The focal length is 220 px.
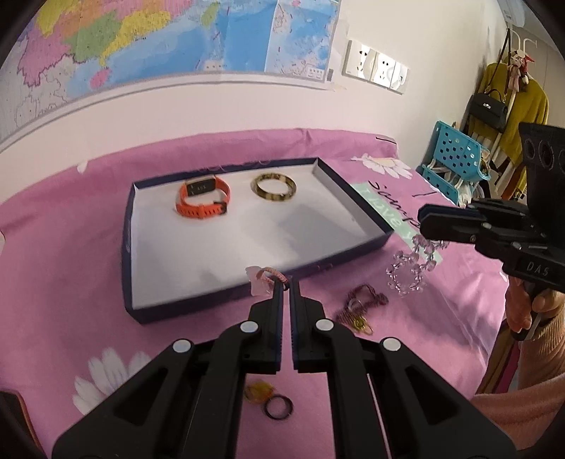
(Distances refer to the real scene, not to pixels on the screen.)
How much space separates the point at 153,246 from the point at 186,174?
113mm

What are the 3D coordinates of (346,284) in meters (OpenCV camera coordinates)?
(0.067, 0.061, 0.220)

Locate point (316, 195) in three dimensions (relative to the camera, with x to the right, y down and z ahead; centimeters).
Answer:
(5.0, -5.0, 32.8)

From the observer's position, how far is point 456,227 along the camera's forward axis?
11.1 cm

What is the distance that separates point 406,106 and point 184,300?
738mm

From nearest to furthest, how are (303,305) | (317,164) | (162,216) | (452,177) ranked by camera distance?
(303,305), (162,216), (317,164), (452,177)

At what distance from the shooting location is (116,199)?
254 millimetres

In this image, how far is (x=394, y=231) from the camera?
0.983 feet

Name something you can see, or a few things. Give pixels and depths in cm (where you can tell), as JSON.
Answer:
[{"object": "clear crystal bead bracelet", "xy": [411, 268]}, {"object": "black ring", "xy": [279, 411]}, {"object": "orange watch band", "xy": [203, 198]}, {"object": "blue basket", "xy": [454, 159], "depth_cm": 64.9}, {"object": "pale stone", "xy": [263, 277], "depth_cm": 13.6}, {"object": "tortoiseshell bangle", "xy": [274, 187]}]

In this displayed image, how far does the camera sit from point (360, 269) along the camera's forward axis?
0.238 metres

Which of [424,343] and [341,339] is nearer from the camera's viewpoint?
[341,339]

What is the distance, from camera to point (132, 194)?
0.229 m

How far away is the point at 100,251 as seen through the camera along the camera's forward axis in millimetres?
187

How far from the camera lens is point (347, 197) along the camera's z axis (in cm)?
31.7

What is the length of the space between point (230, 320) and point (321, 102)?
438 millimetres

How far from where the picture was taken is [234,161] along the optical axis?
0.380m

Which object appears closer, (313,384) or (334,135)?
(313,384)

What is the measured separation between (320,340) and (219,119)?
0.373 metres
